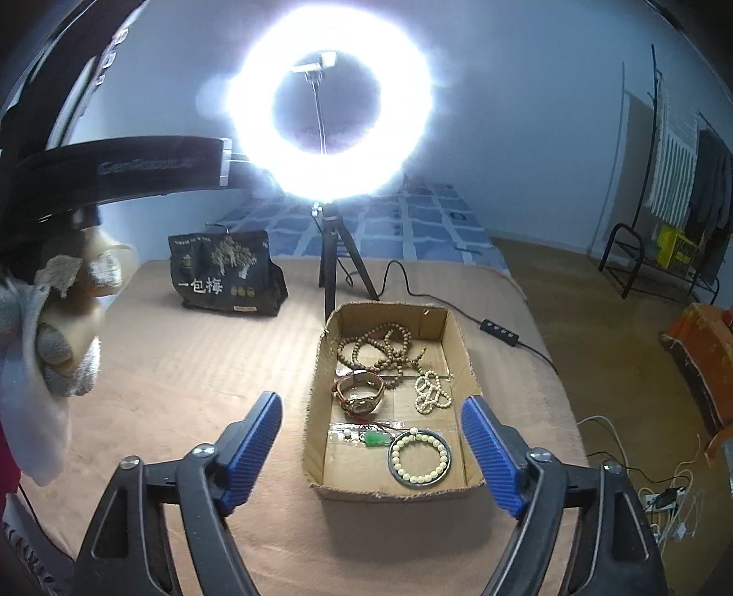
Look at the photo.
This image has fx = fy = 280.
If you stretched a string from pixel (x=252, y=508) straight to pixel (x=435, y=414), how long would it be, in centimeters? 24.3 centimeters
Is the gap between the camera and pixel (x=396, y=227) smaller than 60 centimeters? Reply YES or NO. NO
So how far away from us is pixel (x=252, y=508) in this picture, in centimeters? 23.4 centimeters
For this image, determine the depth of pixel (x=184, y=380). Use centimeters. 36.0 centimeters
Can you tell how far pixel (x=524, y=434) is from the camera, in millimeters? 303 millimeters
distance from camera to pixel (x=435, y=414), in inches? 13.0 inches
